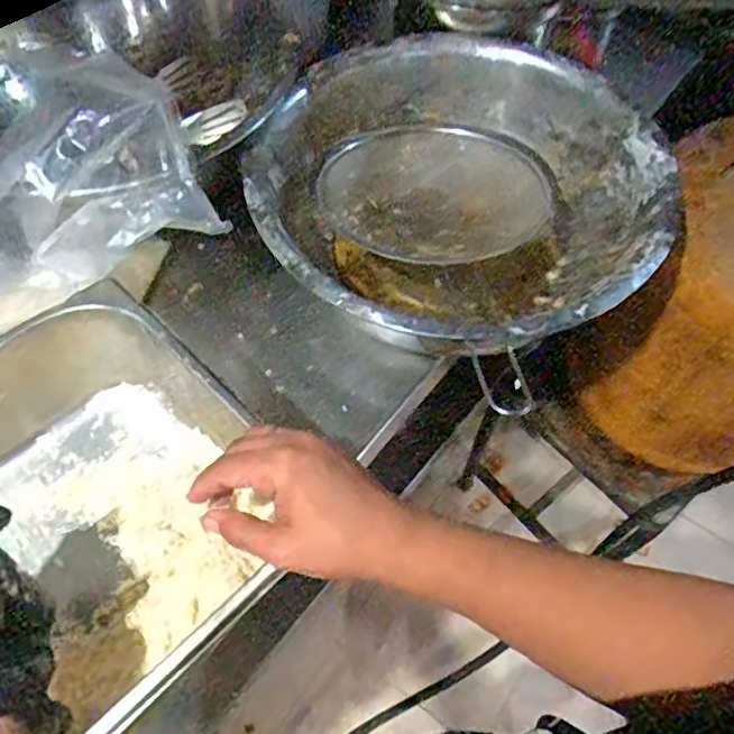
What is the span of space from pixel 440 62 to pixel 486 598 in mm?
527

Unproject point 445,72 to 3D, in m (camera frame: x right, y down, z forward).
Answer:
(0.078, -0.296, 0.662)

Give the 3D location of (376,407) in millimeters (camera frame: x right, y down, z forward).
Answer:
(8, 36, 573)

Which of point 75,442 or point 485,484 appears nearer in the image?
point 75,442

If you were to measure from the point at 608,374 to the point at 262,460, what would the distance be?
533 mm

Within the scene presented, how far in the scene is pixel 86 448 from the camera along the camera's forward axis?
520 millimetres

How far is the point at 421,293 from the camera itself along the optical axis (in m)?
0.597

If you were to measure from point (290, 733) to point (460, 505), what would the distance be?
0.503 metres

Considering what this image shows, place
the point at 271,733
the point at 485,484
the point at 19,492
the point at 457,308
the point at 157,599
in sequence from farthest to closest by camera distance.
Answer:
1. the point at 485,484
2. the point at 271,733
3. the point at 457,308
4. the point at 19,492
5. the point at 157,599

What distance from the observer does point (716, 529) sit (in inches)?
51.31

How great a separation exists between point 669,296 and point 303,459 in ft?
1.389

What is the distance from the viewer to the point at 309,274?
0.485 metres

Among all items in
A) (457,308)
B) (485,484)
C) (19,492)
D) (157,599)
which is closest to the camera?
(157,599)

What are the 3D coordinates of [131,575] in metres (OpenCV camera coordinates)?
(-0.168, 0.149, 0.472)

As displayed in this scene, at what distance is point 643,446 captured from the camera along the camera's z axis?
0.820 metres

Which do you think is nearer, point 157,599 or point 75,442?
point 157,599

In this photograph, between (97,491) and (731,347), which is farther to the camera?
(731,347)

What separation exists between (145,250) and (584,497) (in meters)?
0.923

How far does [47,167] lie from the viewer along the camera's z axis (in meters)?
0.463

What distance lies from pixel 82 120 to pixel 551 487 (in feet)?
3.372

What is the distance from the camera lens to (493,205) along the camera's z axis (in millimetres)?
610

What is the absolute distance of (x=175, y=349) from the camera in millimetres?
461

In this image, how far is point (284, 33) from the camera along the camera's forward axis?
63.4 centimetres
